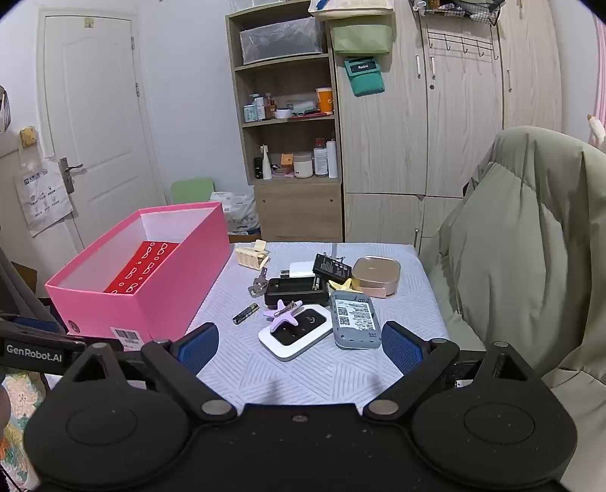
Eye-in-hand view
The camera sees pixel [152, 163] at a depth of 1.76 m.
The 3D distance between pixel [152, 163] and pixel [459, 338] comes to 2.10 m.
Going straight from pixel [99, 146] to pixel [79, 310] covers 1.53 m.
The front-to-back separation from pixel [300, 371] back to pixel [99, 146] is 0.96 m.
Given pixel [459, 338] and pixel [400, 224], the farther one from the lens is pixel [400, 224].
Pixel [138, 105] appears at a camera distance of 1.50 m.
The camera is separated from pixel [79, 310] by 0.29 m.
